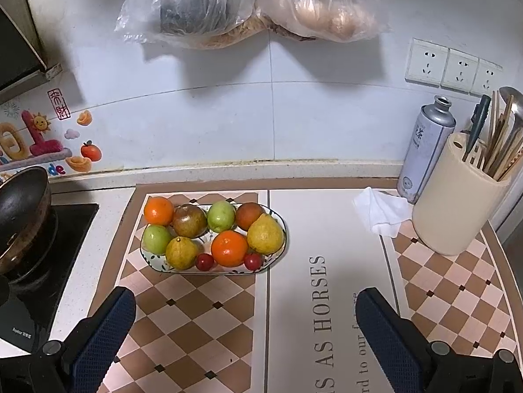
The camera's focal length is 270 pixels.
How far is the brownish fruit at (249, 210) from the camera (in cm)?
47.7
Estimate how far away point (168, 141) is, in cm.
57.1
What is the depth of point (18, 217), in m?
0.526
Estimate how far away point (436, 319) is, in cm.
36.3
